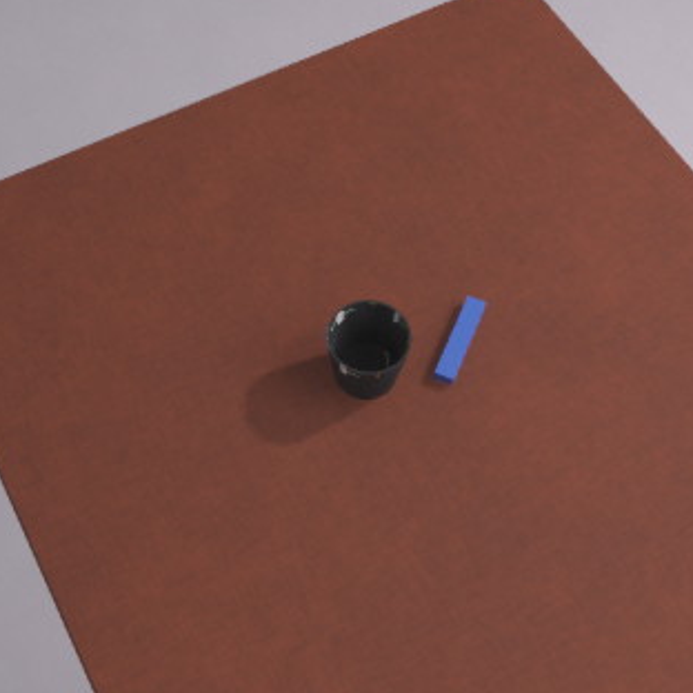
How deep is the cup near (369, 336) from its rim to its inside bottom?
4.2 cm

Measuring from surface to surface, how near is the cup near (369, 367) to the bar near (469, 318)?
2.2 cm

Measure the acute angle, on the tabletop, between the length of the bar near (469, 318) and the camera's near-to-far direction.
20 degrees

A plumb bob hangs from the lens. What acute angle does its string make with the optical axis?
29 degrees

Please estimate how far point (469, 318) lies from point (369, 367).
7.4 cm

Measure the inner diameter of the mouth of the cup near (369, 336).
4.8 cm

